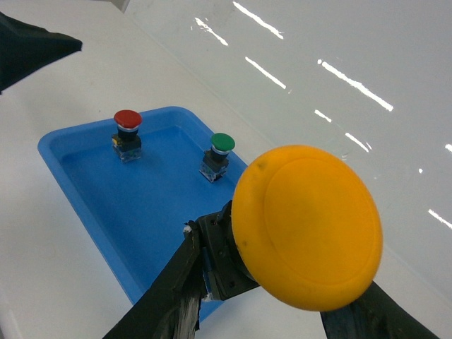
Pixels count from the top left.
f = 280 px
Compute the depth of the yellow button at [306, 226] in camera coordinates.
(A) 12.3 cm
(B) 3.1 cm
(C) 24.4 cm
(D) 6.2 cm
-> (D) 6.2 cm
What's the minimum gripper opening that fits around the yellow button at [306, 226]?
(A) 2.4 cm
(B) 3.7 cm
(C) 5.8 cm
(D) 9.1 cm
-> (B) 3.7 cm
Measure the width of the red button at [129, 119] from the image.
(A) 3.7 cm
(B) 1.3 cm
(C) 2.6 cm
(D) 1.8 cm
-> (A) 3.7 cm
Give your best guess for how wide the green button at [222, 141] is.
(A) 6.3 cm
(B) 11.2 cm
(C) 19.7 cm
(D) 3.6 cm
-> (D) 3.6 cm
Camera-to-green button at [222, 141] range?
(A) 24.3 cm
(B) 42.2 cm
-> (B) 42.2 cm
